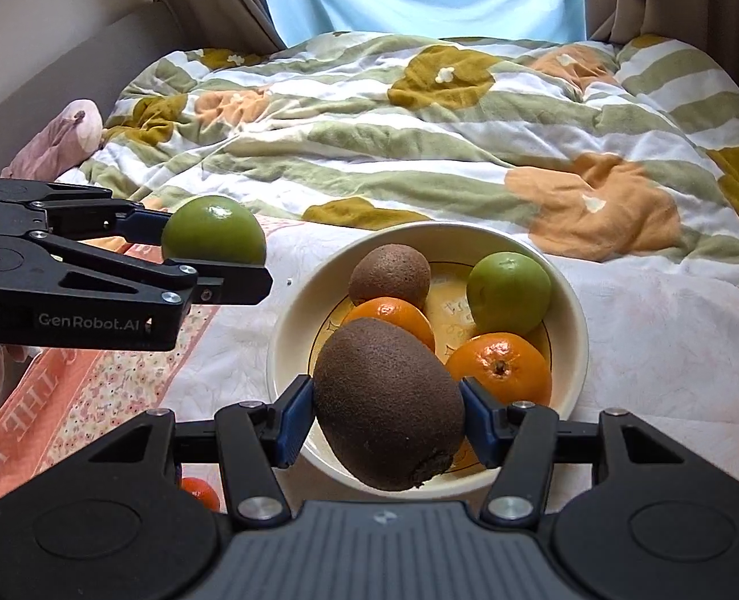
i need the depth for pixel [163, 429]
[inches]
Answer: About 3.2 inches.
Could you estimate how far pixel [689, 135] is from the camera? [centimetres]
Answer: About 65.2 centimetres.
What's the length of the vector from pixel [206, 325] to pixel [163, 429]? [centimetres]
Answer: About 29.3 centimetres.
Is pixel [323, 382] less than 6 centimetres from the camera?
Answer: No.
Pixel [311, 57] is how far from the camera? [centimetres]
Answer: About 118.6 centimetres.
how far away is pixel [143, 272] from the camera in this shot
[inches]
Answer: About 5.4 inches.
